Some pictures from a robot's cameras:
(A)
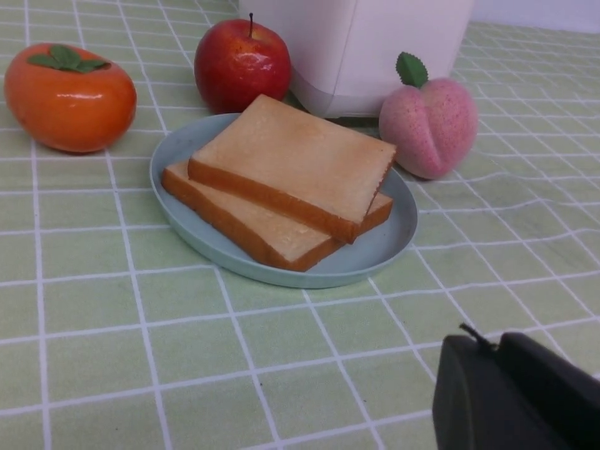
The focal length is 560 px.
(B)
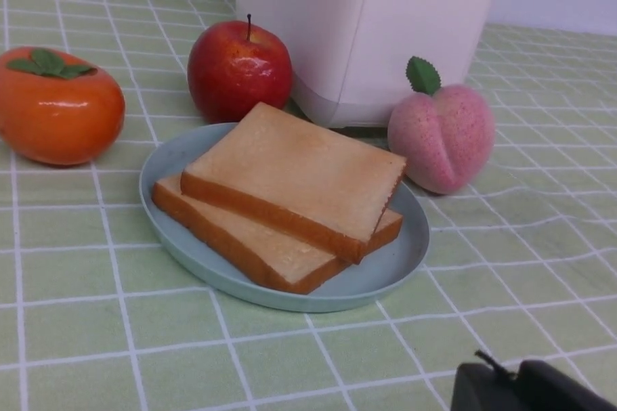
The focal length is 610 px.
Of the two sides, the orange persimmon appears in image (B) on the left.
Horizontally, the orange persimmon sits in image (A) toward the left.
